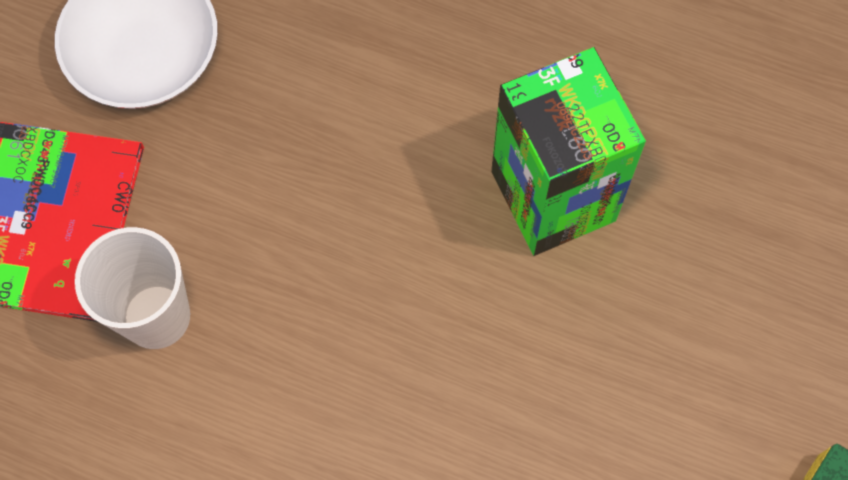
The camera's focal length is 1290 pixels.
### Check: pixel [482, 201] nearer than 60 centimeters to camera? True or false?
false

### Tell me how far into the scene the cup @ [134, 287] sits, measured from the camera. No need to be exact.
87 centimeters

### What's the depth of the bowl @ [135, 48] in this frame? No need to be exact.
94 centimeters

### Which of these two is further from the camera: the box @ [564, 150], pixel [502, 66]?
pixel [502, 66]

